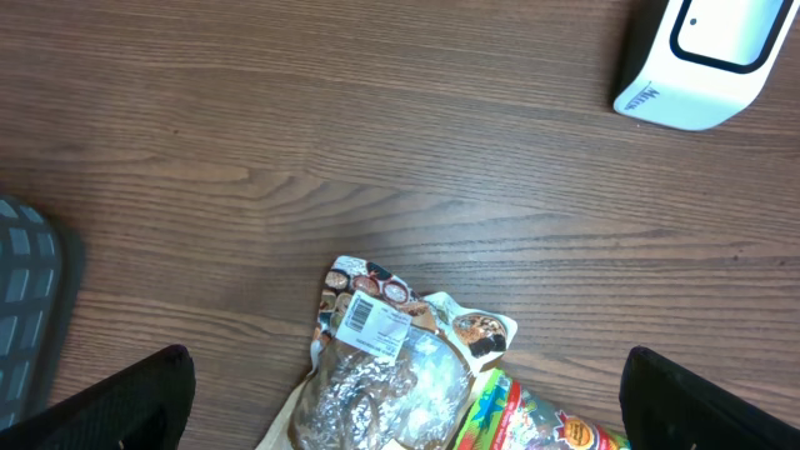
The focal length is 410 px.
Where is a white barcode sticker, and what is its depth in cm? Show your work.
Pixel: (373, 329)
Edges: (346, 314), (403, 340)
Size in pixels = sqrt((403 - 346)**2 + (340 - 314)**2) = 63 px
Real size ~ 4.7 cm
Depth = focal length * real size / size in pixels = 410 * 4.7 / 63 = 30.6 cm
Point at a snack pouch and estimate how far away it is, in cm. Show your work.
Pixel: (406, 349)
Edges: (311, 355), (462, 415)
Size in pixels = sqrt((462 - 311)**2 + (415 - 355)**2) = 162 px
Real size ~ 12.5 cm
Depth = focal length * real size / size in pixels = 410 * 12.5 / 162 = 31.6 cm
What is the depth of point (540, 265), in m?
0.347
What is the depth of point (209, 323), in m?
0.339
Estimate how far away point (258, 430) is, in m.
0.332
